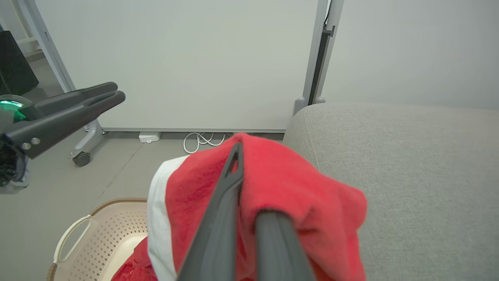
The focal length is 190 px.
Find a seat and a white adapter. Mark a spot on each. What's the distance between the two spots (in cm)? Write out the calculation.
Seat: at (409, 164), depth ~ 29.0 cm
White adapter: at (149, 137), depth ~ 92.5 cm
Offset across the image ~ 73.6 cm
Depth offset = 92.5 - 29.0 = 63.5 cm
Straight-line distance = sqrt(offset across the image**2 + depth offset**2) = sqrt(73.6**2 + 63.5**2) = 97.2 cm
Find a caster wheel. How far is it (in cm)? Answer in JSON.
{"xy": [81, 158], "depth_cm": 79.1}
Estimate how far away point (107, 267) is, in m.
0.48
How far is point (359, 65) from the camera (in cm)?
68.4
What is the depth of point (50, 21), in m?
0.63
